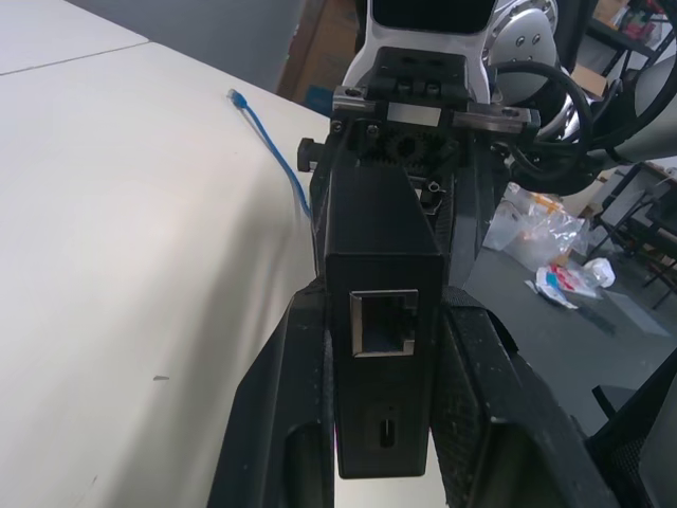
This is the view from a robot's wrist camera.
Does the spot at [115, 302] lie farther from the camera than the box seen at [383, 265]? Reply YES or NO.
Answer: YES
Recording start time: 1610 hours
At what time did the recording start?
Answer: The recording started at 1610 hours.
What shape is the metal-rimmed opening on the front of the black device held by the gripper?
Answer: Roughly square
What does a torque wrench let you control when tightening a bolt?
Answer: The amount of torque applied
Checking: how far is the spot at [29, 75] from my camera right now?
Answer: About 33.3 cm from the camera.
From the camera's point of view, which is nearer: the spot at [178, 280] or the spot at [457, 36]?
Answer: It looks like the spot at [457, 36] is nearer.
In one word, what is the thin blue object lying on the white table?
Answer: Cable
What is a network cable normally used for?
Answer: It is used to connect devices so they can send data to each other over a wired network.
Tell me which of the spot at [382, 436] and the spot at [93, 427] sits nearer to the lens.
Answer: That's the spot at [382, 436].
